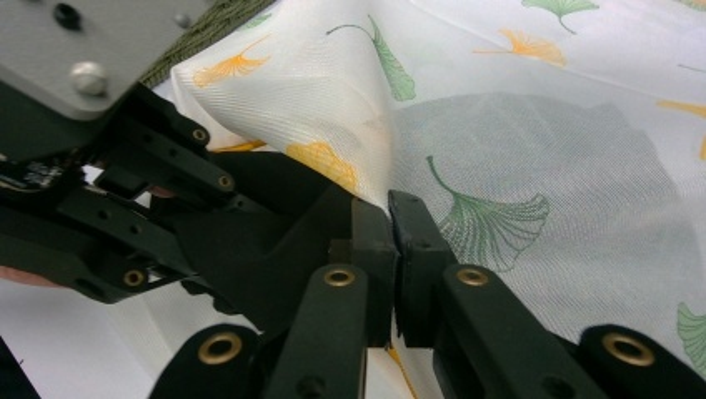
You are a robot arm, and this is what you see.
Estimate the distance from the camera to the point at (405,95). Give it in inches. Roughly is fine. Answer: approximately 11 inches
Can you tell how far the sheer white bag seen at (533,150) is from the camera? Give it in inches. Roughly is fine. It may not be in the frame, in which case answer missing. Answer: approximately 10 inches
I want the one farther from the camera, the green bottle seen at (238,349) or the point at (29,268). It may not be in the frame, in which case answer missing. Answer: missing
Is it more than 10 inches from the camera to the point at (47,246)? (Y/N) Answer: N
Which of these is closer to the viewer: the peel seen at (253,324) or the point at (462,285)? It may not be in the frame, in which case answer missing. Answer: missing
